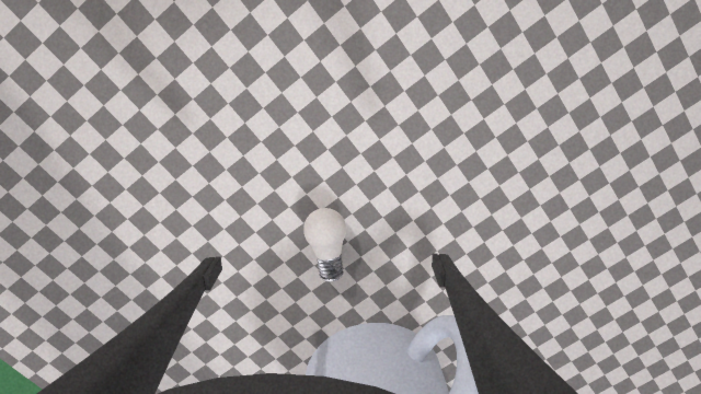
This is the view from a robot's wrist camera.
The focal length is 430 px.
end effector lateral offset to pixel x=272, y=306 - Left 1.3 in.
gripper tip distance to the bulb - 1.6 in.
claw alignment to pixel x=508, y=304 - Right 3.6 in, down 2.3 in.
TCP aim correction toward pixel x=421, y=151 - Right 1.6 in, up 1.0 in.
